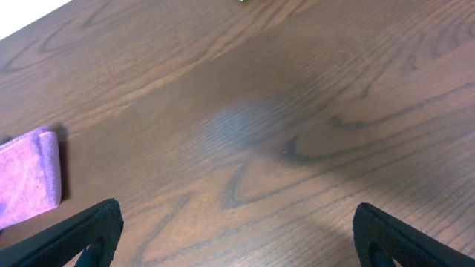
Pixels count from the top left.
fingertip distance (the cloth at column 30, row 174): 38.6 centimeters.
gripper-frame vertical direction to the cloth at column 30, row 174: Down.
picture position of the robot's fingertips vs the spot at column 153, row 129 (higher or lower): Lower.
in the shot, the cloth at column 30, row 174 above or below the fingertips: Above.
